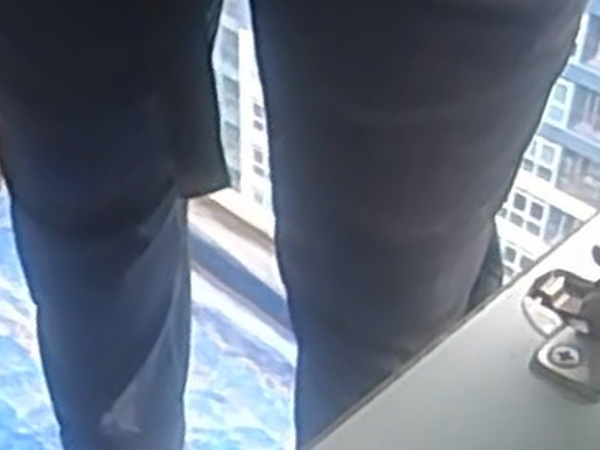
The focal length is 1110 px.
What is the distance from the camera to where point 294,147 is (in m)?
0.615

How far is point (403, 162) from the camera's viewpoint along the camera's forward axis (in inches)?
22.96

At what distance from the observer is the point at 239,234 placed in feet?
4.174

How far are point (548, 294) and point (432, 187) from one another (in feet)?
0.906

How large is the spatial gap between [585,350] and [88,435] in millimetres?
667

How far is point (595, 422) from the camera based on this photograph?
0.914 ft

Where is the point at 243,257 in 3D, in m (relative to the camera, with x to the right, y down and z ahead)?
(-0.065, 0.038, 1.257)

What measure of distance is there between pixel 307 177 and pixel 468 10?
13.8 cm

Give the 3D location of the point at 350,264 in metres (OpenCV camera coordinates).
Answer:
(0.028, 0.023, 0.629)

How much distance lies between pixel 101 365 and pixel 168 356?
5.8 cm

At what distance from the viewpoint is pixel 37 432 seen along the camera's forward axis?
1.088 metres

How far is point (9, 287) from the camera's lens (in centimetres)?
125.5

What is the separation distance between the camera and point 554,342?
0.957ft

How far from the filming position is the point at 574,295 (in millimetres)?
309

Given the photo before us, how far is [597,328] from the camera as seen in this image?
0.295 metres

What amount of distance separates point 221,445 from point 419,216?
55.9cm

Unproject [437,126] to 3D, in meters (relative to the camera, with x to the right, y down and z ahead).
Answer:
(0.070, -0.050, 0.567)

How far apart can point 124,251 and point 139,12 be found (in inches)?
10.66
